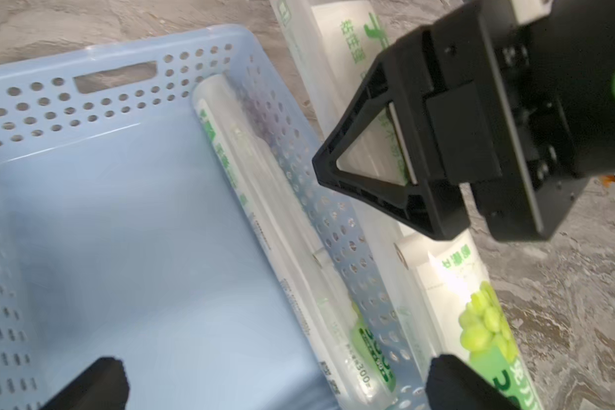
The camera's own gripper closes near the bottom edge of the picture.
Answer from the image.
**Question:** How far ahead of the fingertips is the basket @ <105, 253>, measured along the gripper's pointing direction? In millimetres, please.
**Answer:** 163 millimetres.

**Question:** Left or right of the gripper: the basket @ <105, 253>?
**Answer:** The basket @ <105, 253>? left.

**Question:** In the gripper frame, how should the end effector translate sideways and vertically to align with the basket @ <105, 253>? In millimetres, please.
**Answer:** Move 144 millimetres left and 80 millimetres down.

